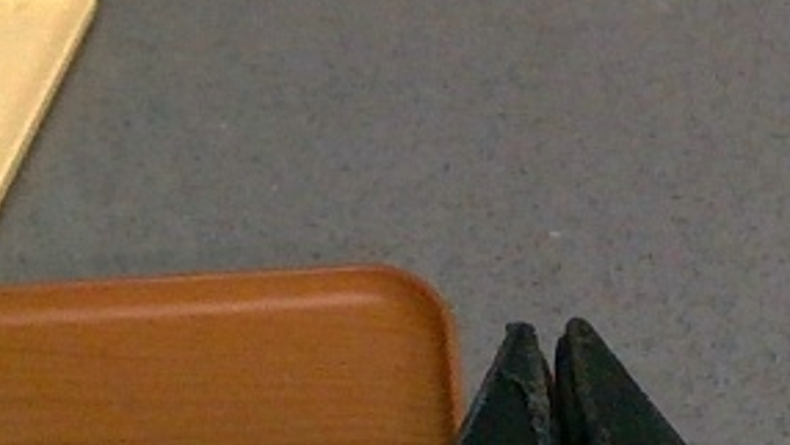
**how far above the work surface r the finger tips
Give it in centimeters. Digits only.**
21.9

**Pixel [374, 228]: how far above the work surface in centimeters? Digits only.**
0.0

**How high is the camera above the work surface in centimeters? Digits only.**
29.7

